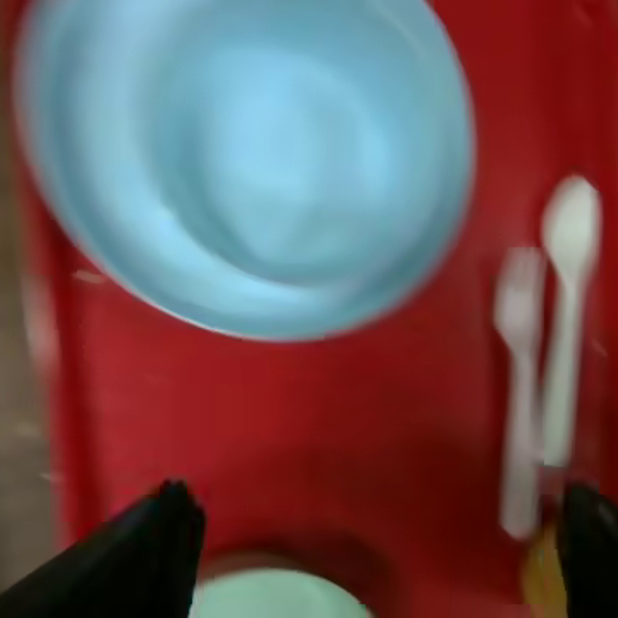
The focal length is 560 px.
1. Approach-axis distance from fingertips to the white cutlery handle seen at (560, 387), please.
18.8 centimetres
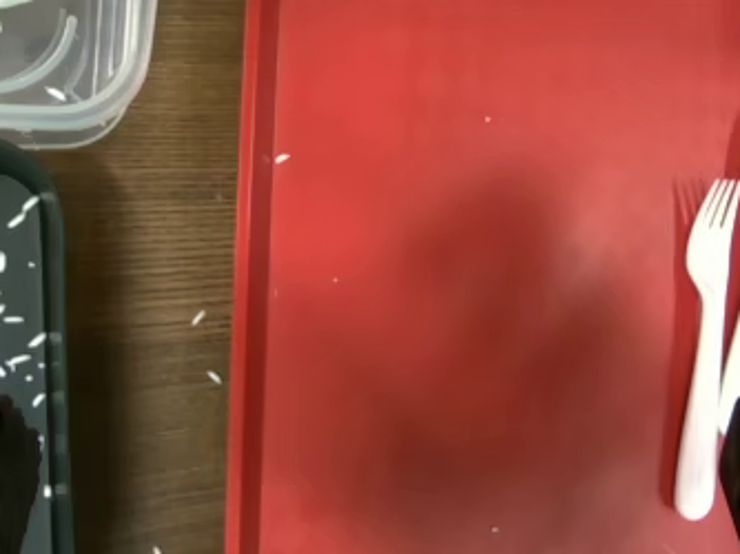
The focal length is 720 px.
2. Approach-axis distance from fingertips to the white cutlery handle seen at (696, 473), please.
16.6 centimetres
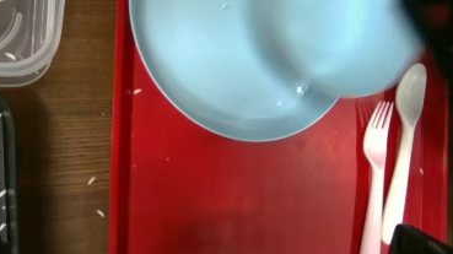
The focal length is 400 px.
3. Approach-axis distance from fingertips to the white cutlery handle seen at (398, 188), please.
20.3 centimetres
